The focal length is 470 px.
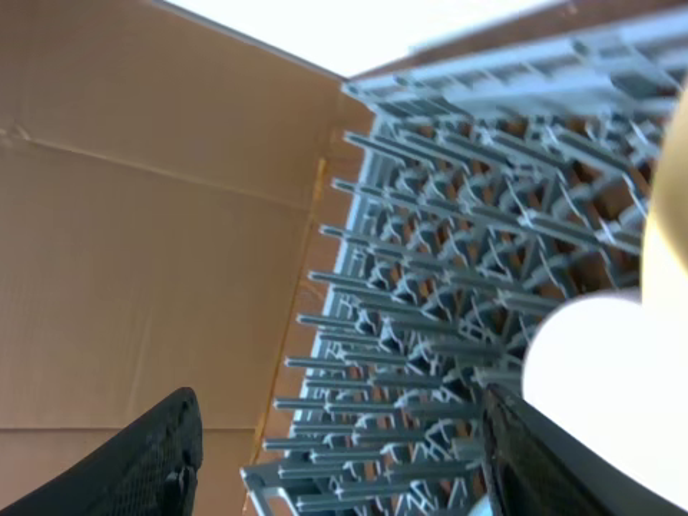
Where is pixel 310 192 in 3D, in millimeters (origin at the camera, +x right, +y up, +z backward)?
(-55, 106, -754)

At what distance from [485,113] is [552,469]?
1.341 feet

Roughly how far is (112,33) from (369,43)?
331 mm

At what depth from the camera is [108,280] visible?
0.64m

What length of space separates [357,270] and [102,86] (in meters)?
0.41

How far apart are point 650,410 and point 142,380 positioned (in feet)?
2.15

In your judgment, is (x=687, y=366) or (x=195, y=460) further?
(x=687, y=366)

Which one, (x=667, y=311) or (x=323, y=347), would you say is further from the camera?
(x=323, y=347)

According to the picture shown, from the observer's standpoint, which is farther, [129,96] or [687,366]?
[129,96]

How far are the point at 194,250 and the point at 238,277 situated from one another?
0.267ft

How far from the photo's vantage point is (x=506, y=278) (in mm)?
385

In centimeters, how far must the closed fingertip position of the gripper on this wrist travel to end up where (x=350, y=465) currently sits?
46.6

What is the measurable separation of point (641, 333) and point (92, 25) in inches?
26.16

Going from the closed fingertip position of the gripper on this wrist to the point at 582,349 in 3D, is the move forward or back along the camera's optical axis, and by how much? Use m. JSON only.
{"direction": "forward", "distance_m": 0.149}

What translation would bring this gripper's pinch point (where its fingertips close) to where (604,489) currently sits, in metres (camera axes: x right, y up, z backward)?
(0.035, 0.006, 0.037)

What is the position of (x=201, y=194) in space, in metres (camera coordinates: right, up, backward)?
(-0.209, 0.093, -0.675)

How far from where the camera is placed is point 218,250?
2.301ft

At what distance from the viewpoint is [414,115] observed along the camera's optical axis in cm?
50.3

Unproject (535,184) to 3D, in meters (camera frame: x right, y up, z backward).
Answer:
(0.153, 0.059, -0.376)

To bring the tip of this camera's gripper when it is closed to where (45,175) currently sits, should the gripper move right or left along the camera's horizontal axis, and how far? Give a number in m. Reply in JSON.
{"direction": "left", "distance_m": 0.379}

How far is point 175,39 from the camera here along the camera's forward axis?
619 millimetres

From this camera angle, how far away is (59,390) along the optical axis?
2.074 feet

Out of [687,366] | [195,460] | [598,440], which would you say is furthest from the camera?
[598,440]

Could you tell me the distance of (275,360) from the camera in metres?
0.78

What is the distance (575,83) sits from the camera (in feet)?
1.04

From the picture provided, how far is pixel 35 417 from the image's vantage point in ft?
2.05

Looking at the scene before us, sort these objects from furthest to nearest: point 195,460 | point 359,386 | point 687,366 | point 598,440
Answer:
point 359,386 > point 598,440 > point 687,366 > point 195,460
